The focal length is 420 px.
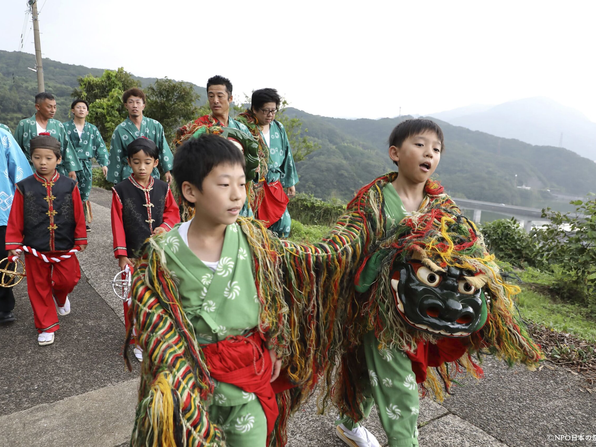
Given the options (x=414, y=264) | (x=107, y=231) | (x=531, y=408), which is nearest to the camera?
(x=414, y=264)

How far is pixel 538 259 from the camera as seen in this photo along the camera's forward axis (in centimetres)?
701

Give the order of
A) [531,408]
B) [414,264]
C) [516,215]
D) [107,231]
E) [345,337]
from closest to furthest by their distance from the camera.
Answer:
[414,264]
[345,337]
[531,408]
[107,231]
[516,215]

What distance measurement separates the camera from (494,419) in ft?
8.19

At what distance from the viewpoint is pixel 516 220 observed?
7507 millimetres

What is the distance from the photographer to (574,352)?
10.5 ft

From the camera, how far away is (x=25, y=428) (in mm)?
2411

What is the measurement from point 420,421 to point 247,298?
1.60m

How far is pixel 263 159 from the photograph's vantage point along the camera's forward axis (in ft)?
13.4

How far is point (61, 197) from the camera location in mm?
3451

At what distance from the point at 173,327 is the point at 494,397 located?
233 centimetres

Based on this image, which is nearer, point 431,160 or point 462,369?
point 431,160

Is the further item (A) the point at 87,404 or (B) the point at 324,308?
(A) the point at 87,404

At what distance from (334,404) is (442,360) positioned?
669 mm

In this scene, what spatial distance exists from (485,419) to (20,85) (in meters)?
38.3

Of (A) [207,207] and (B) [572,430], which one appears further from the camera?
(B) [572,430]

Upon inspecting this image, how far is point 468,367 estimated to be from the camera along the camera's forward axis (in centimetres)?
211

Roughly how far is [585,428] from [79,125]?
23.7ft

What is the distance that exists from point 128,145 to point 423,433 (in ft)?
9.47

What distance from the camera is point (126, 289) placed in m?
3.16

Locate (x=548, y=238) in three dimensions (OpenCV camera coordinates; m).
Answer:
(3.30, 0.20, 5.39)

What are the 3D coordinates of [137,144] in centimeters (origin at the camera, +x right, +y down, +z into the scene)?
(-121, -60, 319)

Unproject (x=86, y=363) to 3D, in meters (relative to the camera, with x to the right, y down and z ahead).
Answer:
(-1.57, 1.04, 3.14)
